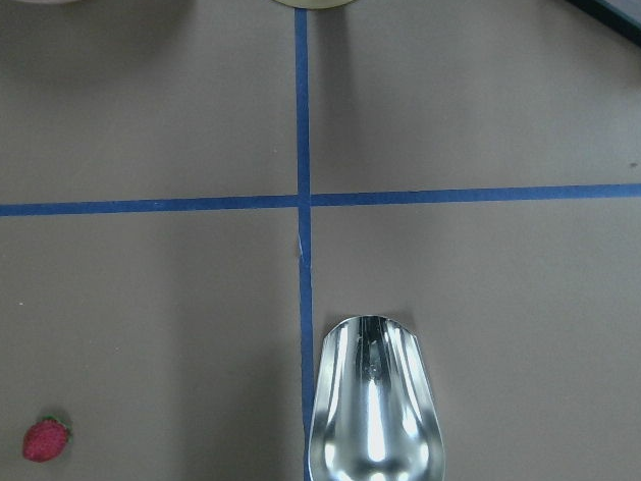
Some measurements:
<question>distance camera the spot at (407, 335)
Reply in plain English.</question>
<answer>It's roughly 0.365 meters from the lens.</answer>
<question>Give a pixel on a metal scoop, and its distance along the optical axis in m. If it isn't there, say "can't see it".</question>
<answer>(374, 405), 0.354 meters</answer>
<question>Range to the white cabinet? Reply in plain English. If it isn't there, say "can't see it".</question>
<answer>can't see it</answer>
